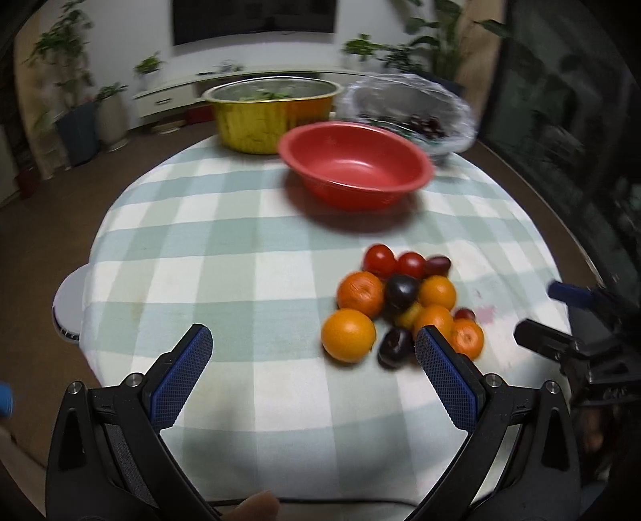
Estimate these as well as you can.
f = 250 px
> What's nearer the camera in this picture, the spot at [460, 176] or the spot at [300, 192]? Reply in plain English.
That would be the spot at [300, 192].
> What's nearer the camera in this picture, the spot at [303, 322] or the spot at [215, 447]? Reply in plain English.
That would be the spot at [215, 447].
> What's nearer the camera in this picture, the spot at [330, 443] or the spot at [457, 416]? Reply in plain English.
That would be the spot at [457, 416].
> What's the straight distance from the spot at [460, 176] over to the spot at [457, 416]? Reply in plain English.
I'd say 45.0cm.
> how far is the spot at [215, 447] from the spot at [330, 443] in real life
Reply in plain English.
Around 8.1cm, point to point.
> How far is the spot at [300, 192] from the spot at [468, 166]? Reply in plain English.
Estimated: 38.6cm.
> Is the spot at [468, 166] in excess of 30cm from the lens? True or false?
true
